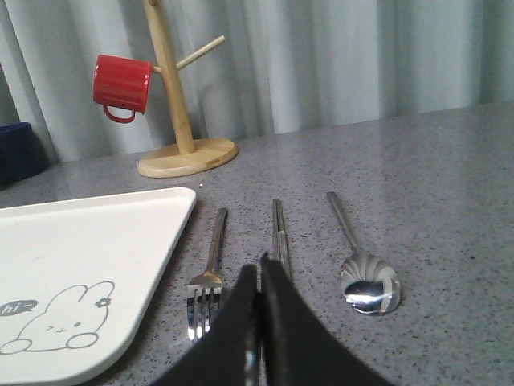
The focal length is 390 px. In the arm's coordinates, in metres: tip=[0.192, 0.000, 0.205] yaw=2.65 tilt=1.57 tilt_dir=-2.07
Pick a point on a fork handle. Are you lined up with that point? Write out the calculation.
Fork handle: at (214, 251)
Going straight down, the gripper lands: below the picture
Error right in the picture ≈ -0.054 m
Error up in the picture ≈ 0.196 m
Picture right, in the arm's axes = (cos(yaw), sin(yaw)) = (cos(2.65), sin(2.65)) = (-0.882, 0.472)
Picture up, in the arm's axes = (-sin(yaw), cos(yaw)) = (-0.472, -0.882)
Move = error right × picture right + error up × picture up = -0.054 × (-0.882, 0.472) + 0.196 × (-0.472, -0.882) = (-0.045, -0.198) m
Target = tip + move = (0.192, 0.000) + (-0.045, -0.198) = (0.147, -0.198) m
Length of the move = √((-0.045)² + (-0.198)²) = 0.203 m
Lined up (within 0.02 m)? 0.203 ≥ 0.02, so no
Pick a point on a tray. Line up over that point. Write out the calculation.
Tray: at (84, 260)
Going straight down, the gripper lands: below the picture
Error right in the picture ≈ -0.172 m
Error up in the picture ≈ 0.209 m
Picture right, in the arm's axes = (cos(yaw), sin(yaw)) = (cos(2.65), sin(2.65)) = (-0.882, 0.472)
Picture up, in the arm's axes = (-sin(yaw), cos(yaw)) = (-0.472, -0.882)
Move = error right × picture right + error up × picture up = -0.172 × (-0.882, 0.472) + 0.209 × (-0.472, -0.882) = (0.053, -0.266) m
Target = tip + move = (0.192, 0.000) + (0.053, -0.266) = (0.245, -0.266) m
Length of the move = √(0.053² + (-0.266)²) = 0.271 m
Lined up already (within 0.02 m)? 0.271 ≥ 0.02, so no
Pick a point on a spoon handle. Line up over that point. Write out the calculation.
Spoon handle: at (332, 197)
Going straight down, the gripper lands: below the picture
Error right in the picture ≈ 0.060 m
Error up in the picture ≈ 0.273 m
Picture right, in the arm's axes = (cos(yaw), sin(yaw)) = (cos(2.65), sin(2.65)) = (-0.882, 0.472)
Picture up, in the arm's axes = (-sin(yaw), cos(yaw)) = (-0.472, -0.882)
Move = error right × picture right + error up × picture up = 0.060 × (-0.882, 0.472) + 0.273 × (-0.472, -0.882) = (-0.182, -0.212) m
Target = tip + move = (0.192, 0.000) + (-0.182, -0.212) = (0.010, -0.212) m
Length of the move = √((-0.182)² + (-0.212)²) = 0.279 m
Lined up already (within 0.02 m)? 0.279 ≥ 0.02, so no
